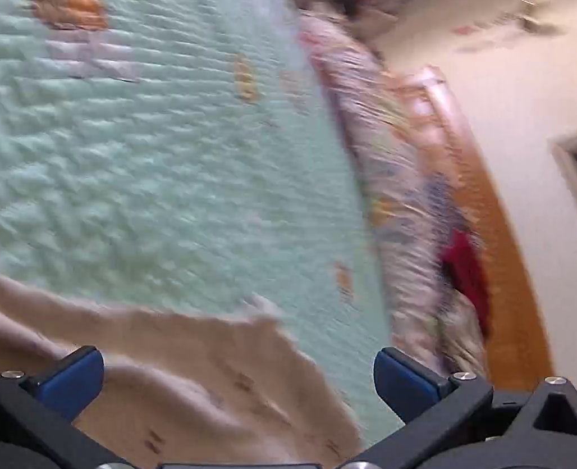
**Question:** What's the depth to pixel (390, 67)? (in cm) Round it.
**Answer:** 228 centimeters

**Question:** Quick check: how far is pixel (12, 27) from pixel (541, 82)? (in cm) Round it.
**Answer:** 240 centimeters

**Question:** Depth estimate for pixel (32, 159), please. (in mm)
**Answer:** 168 millimeters

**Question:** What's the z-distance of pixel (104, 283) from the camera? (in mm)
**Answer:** 191 millimeters

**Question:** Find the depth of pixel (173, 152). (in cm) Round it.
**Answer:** 30 centimeters

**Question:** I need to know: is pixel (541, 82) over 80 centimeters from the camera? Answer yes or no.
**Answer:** Yes

